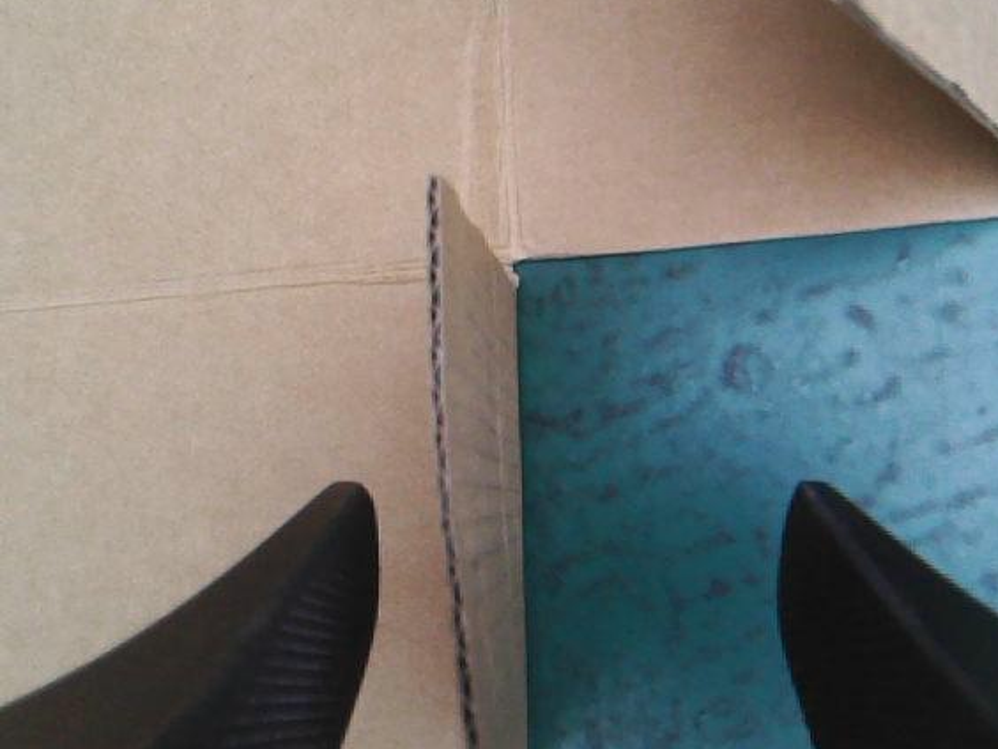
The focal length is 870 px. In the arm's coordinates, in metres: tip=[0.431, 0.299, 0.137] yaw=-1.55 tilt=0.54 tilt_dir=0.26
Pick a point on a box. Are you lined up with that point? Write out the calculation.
Box: pixel (250, 316)
Where the gripper would land: (604, 521)
Error right in the image ≈ -0.077 m
Error up in the image ≈ 0.042 m
Image right, in the arm's axes = (cos(yaw), sin(yaw)) = (cos(-1.55), sin(-1.55)) = (0.021, -1.000)
Image up, in the arm's axes = (-sin(yaw), cos(yaw)) = (1.000, 0.021)
Move = error right × image right + error up × image up = -0.077 × (0.021, -1.000) + 0.042 × (1.000, 0.021) = (0.040, 0.078) m
New position = tip + move = (0.431, 0.299) + (0.040, 0.078) = (0.471, 0.377) m
Distance to move = √(0.040² + 0.078²) = 0.088 m
Lined up (within 0.02 m)? 0.088 ≥ 0.02, so no
